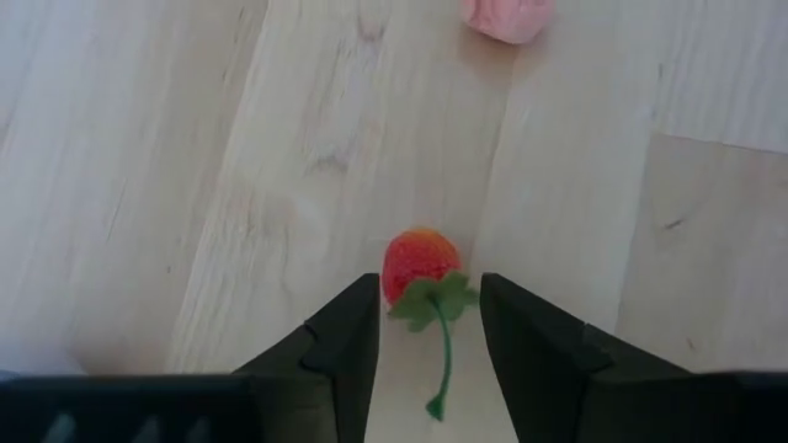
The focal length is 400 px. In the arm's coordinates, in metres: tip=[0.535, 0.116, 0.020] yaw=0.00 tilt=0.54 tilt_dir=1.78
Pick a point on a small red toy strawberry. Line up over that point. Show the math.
Small red toy strawberry: pixel (427, 293)
Where the gripper would land: (434, 294)
Error right in the image: about -0.002 m
Error up in the image: about 0.000 m
Image right, in the arm's axes = (cos(yaw), sin(yaw)) = (cos(0.00), sin(0.00)) = (1.000, 0.000)
Image up, in the arm's axes = (-sin(yaw), cos(yaw)) = (0.000, 1.000)
Move = error right * image right + error up * image up = -0.002 * (1.000, 0.000) + 0.000 * (0.000, 1.000) = (-0.002, 0.000) m
Goal = tip + move = (0.535, 0.116) + (-0.002, 0.000) = (0.533, 0.116) m
Distance to move = sqrt((-0.002)^2 + 0.000^2) = 0.002 m
Lined up before the move (within 0.02 m)? 0.002 < 0.02, so yes
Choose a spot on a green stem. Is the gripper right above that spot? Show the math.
Green stem: pixel (436, 404)
Where the gripper would land: (434, 294)
Error right in the image: about -0.001 m
Error up in the image: about -0.033 m
Image right, in the arm's axes = (cos(yaw), sin(yaw)) = (cos(0.00), sin(0.00)) = (1.000, 0.000)
Image up, in the arm's axes = (-sin(yaw), cos(yaw)) = (0.000, 1.000)
Move = error right * image right + error up * image up = -0.001 * (1.000, 0.000) + (-0.033) * (0.000, 1.000) = (-0.001, -0.033) m
Goal = tip + move = (0.535, 0.116) + (-0.001, -0.033) = (0.534, 0.083) m
Distance to move = sqrt((-0.001)^2 + (-0.033)^2) = 0.033 m
Lined up (within 0.02 m)? 0.033 >= 0.02, so no
